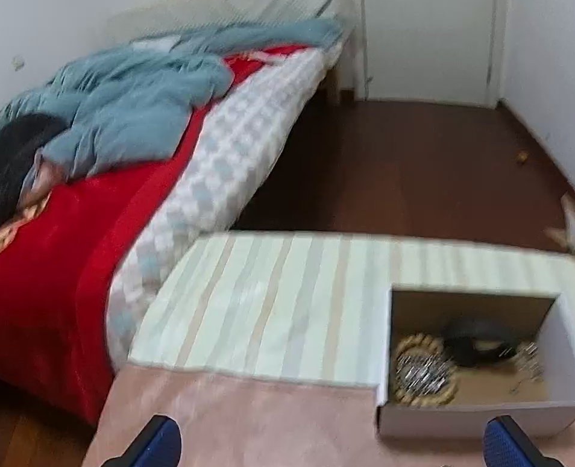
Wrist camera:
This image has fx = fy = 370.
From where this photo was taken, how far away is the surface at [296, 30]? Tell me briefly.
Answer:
Its depth is about 166 centimeters.
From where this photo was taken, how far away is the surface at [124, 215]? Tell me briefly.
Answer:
Its depth is about 53 centimeters.
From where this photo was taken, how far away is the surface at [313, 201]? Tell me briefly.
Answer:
Its depth is about 140 centimeters.
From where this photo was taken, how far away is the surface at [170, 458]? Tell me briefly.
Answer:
Its depth is about 9 centimeters.
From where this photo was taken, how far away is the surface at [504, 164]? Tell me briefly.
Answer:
Its depth is about 152 centimeters.
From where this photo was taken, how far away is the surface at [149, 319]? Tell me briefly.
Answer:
Its depth is about 43 centimeters.
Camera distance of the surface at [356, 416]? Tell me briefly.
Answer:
30 centimeters, roughly.
